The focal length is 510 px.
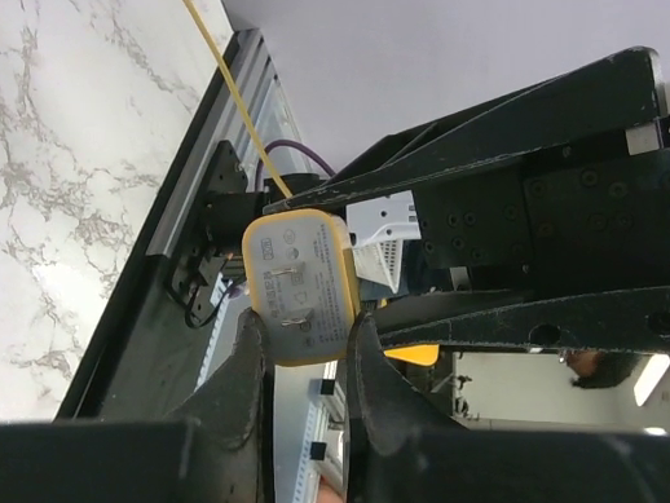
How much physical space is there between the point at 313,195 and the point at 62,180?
255 millimetres

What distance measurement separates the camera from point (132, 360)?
40.5 cm

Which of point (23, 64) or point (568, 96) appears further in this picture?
point (23, 64)

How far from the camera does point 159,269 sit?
0.44 m

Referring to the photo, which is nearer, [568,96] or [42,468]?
[42,468]

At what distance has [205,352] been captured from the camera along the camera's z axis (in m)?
0.51

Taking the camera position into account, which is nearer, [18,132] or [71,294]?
[18,132]

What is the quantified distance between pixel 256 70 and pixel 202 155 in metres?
0.20

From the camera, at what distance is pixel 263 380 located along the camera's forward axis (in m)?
0.10

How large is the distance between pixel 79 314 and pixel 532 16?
0.60m

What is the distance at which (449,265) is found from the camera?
216 millimetres

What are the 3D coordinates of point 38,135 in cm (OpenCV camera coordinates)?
(-19.4, -7.6, 32.4)

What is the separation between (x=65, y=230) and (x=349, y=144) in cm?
55.8

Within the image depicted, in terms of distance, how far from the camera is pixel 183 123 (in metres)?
0.50

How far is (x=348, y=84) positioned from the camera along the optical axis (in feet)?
2.43

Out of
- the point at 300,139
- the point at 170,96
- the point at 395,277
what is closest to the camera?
the point at 170,96

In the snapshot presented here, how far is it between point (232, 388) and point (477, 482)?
2.19 inches

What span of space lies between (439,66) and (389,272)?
484mm

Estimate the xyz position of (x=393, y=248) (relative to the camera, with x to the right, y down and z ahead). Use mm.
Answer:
(131, -5, 1144)

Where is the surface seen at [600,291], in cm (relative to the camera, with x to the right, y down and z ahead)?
(8.3, 1.3, 16.1)

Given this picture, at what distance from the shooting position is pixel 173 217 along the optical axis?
0.47 m

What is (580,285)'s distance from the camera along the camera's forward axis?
178 mm

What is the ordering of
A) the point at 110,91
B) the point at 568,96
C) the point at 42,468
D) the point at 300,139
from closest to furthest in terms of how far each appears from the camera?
the point at 42,468
the point at 568,96
the point at 110,91
the point at 300,139
